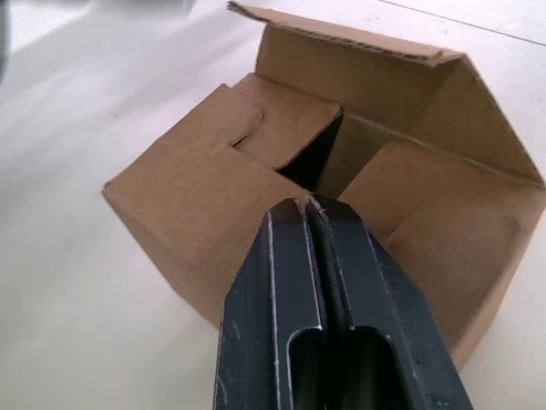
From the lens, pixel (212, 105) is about 14.0cm away.
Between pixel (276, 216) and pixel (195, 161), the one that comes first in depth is pixel (276, 216).
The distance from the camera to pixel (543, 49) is 21.6cm.
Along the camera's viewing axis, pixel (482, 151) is 10.7cm out.
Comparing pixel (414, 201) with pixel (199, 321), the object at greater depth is pixel (199, 321).
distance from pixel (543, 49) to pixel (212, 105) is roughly 18.0cm
